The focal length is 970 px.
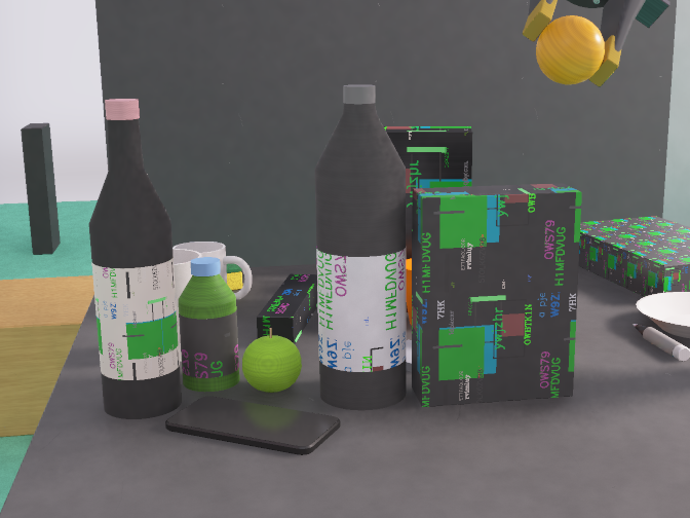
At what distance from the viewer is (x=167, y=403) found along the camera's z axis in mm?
958

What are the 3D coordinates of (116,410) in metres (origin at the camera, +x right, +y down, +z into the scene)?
(-0.220, 0.146, 0.950)

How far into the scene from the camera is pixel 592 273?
143.6cm

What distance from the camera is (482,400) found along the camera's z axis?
3.170ft

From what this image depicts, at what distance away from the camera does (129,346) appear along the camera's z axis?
0.929 meters

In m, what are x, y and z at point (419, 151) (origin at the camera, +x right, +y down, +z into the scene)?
(0.093, -0.134, 1.213)

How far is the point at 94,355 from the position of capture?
1129 millimetres

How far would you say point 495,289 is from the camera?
940 millimetres

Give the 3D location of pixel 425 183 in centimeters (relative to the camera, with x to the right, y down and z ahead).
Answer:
(10.1, -9.5, 122.2)

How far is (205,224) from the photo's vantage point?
1.750 meters

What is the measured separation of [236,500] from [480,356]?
29.4 centimetres

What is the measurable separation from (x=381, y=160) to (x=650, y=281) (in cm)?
55.5

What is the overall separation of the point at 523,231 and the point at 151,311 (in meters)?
0.361

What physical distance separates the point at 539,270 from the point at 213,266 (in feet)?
1.077

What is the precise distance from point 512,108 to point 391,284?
0.925 metres

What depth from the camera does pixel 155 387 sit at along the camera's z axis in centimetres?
94.6

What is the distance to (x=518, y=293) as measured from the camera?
3.097 ft

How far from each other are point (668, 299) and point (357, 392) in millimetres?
501
